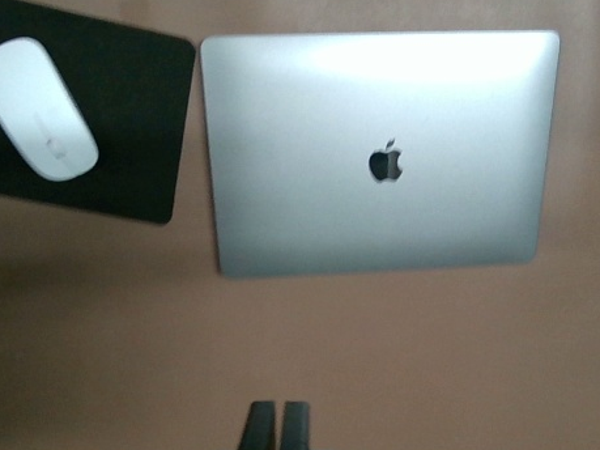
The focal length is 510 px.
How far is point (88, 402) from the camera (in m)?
0.507
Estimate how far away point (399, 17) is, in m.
0.416
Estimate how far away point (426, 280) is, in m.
0.495
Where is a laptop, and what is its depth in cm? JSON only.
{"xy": [370, 152], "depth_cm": 44.5}
